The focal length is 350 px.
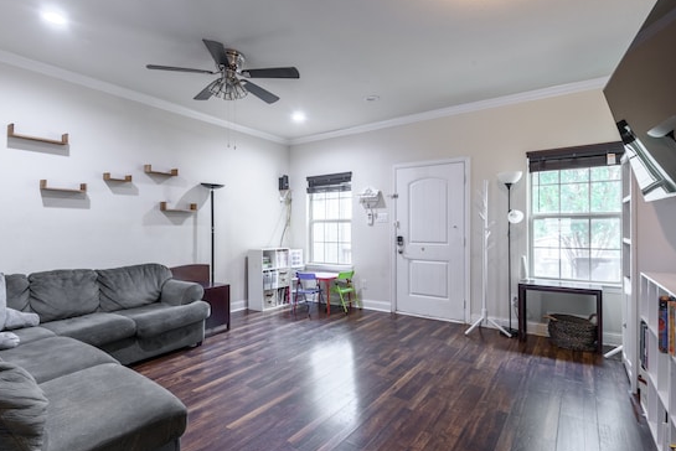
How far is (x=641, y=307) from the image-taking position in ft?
8.16

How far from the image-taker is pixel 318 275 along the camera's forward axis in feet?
16.5

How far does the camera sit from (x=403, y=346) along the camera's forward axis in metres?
3.60

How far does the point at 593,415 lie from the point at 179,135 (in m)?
4.81

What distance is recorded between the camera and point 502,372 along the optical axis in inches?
118

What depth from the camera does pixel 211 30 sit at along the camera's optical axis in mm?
2633

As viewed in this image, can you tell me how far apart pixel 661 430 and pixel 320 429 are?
1841mm

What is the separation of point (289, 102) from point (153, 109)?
5.37 ft

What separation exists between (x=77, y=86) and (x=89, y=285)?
2.03m

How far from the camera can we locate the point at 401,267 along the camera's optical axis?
4929mm

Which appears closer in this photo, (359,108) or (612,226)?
(612,226)

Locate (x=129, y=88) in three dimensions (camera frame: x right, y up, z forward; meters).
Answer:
(-2.33, 1.53, 3.74)

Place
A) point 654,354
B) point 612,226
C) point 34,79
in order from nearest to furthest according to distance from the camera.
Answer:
1. point 654,354
2. point 34,79
3. point 612,226

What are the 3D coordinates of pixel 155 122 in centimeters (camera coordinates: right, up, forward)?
(-221, 125, 406)

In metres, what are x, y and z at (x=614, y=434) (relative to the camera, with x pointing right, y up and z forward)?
(1.63, -1.24, 2.13)

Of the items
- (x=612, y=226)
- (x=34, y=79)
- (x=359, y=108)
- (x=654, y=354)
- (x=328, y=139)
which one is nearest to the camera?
(x=654, y=354)

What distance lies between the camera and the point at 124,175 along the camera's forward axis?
3.76 metres

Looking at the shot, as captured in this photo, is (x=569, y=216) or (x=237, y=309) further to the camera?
(x=237, y=309)

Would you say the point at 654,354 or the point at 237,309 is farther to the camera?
the point at 237,309

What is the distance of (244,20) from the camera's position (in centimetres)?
253

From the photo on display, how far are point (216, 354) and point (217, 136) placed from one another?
2977 mm

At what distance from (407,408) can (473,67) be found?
305 cm

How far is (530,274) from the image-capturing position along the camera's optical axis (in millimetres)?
4133
